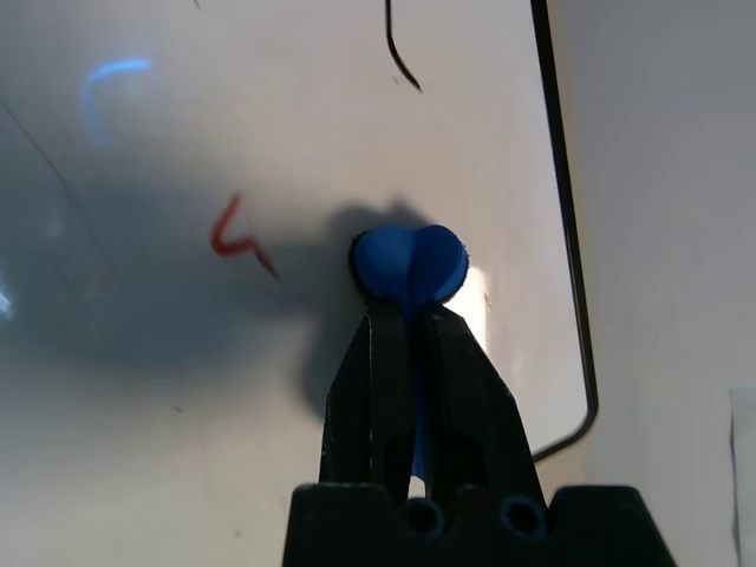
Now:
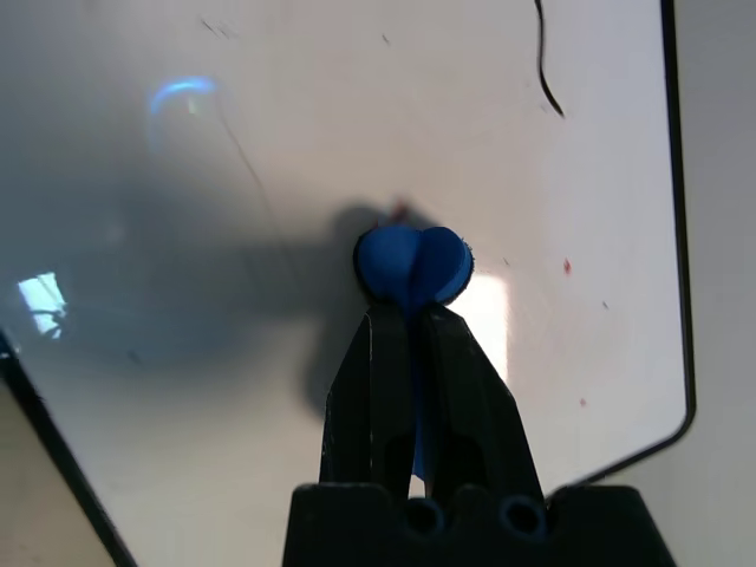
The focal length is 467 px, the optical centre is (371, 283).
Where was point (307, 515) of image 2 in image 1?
on the gripper
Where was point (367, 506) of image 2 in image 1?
on the gripper
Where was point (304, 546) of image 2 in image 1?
on the gripper
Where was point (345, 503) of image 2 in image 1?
on the gripper
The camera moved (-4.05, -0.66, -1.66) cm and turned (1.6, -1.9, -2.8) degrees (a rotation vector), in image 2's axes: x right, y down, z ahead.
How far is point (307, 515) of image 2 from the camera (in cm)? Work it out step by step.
In image 1: it moves with the camera, so can't triangulate
Depth by eye ≈ 6.0 cm
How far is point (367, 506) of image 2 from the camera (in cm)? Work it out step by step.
In image 1: it moves with the camera, so can't triangulate
Depth by eye ≈ 6.0 cm
